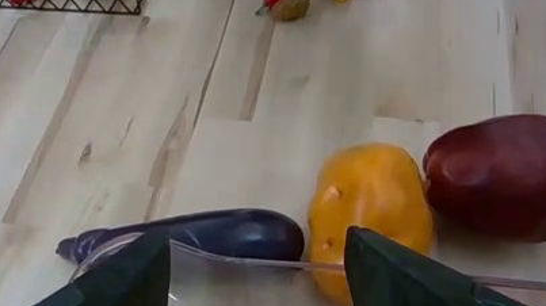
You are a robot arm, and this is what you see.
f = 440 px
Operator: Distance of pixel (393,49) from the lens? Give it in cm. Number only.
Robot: 35.9
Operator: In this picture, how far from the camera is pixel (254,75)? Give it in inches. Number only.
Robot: 14.2
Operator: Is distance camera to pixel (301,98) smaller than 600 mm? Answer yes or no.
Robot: yes
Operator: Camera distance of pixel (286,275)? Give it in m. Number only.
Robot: 0.261
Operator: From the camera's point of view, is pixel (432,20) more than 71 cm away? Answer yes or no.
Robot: no
